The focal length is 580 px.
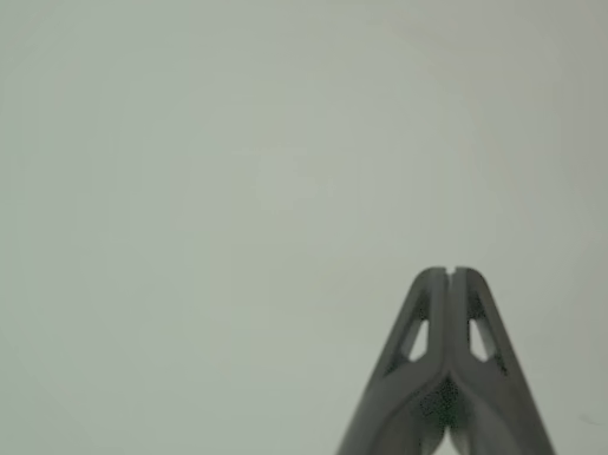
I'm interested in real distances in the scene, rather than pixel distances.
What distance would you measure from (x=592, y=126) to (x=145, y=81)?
1.567ft

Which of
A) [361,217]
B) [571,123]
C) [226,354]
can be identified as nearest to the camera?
[571,123]

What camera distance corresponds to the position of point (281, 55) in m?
0.621

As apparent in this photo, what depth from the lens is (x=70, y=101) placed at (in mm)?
686

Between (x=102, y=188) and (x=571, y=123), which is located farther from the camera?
(x=102, y=188)

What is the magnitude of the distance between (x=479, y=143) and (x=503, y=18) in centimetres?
13.2

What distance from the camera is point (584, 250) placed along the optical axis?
64.0 centimetres

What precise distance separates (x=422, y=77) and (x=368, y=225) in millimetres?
183

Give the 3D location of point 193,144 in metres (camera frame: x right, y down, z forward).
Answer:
(-0.117, -0.091, 0.680)

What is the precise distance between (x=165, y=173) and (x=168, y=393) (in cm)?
31.8

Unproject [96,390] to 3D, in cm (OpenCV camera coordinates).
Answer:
(-27.4, 22.2, 85.5)

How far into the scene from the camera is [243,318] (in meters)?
0.767

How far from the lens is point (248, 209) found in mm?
701

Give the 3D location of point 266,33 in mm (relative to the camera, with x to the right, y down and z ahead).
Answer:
(-36, -197, 614)

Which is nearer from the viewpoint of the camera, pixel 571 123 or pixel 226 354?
pixel 571 123

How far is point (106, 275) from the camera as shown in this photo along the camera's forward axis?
77.2 centimetres

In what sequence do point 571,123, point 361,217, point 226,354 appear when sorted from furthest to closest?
1. point 226,354
2. point 361,217
3. point 571,123

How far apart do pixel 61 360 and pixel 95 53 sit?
410 mm

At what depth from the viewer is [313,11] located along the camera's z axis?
1.954 ft

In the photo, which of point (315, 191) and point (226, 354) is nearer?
point (315, 191)

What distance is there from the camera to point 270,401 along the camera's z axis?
2.684 ft

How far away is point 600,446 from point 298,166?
0.591 metres

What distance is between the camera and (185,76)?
650 mm
